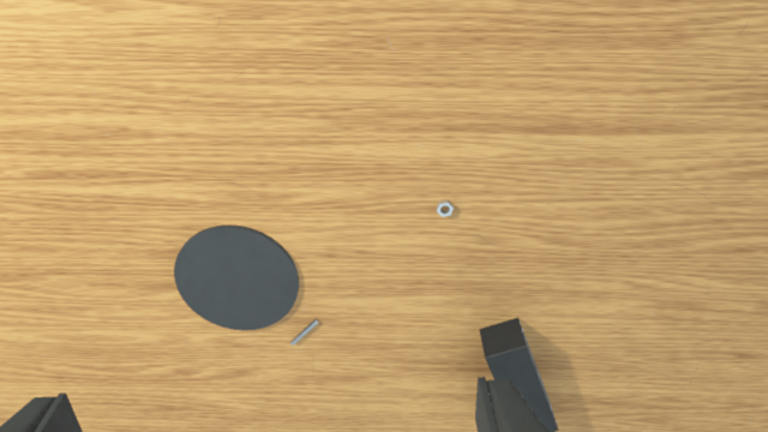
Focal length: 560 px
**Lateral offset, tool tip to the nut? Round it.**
7 centimeters to the right.

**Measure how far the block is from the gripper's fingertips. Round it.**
30 centimeters.

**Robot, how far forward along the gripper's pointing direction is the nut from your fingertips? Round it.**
24 centimeters.

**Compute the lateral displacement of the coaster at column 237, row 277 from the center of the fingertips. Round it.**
8 centimeters to the left.

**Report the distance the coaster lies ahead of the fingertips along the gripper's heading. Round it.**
24 centimeters.

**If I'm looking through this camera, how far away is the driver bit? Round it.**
42 centimeters.

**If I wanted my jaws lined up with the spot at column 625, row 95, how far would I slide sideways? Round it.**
17 centimeters to the right.

